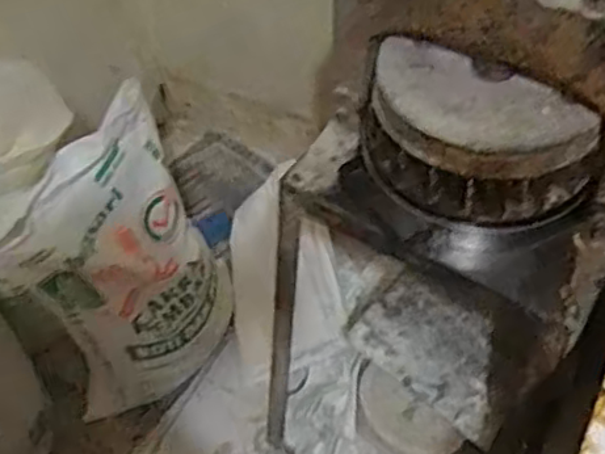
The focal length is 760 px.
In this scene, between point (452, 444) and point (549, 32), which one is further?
point (452, 444)

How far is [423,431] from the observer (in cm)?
149.6

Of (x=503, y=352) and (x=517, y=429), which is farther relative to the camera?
(x=517, y=429)

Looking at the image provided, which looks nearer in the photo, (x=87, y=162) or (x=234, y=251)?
(x=87, y=162)

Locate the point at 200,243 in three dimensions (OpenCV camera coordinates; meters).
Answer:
(-0.205, 0.033, 1.522)

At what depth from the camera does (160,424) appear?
1.620m

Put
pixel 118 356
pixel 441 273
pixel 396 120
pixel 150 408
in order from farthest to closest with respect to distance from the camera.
pixel 150 408, pixel 118 356, pixel 441 273, pixel 396 120

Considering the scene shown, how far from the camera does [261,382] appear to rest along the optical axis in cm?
161.2

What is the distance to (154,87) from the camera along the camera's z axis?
2.069 metres

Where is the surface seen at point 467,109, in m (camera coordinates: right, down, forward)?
(0.197, -0.140, 0.908)

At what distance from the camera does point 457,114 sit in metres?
0.906

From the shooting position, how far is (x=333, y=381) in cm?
155.7

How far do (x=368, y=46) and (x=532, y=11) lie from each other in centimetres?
25.5

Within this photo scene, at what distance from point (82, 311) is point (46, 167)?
261 mm

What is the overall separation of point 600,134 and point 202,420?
3.489 ft

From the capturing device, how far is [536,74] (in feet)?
2.939

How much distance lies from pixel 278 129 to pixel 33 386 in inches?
39.11

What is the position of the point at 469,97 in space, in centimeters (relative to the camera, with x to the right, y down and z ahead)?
(20.0, -15.5, 91.2)

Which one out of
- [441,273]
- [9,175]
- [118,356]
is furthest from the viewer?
[118,356]

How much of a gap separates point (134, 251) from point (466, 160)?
0.696m

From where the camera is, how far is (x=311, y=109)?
2000 millimetres

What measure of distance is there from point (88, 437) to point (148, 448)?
0.126m

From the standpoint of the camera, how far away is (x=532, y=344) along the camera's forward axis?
1.017m
